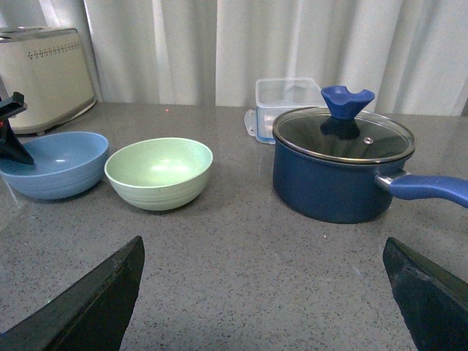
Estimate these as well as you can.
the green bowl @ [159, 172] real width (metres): 0.121
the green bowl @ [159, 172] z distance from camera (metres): 0.417
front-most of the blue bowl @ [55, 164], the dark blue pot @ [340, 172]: dark blue pot
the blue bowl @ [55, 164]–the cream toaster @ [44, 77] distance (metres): 0.238
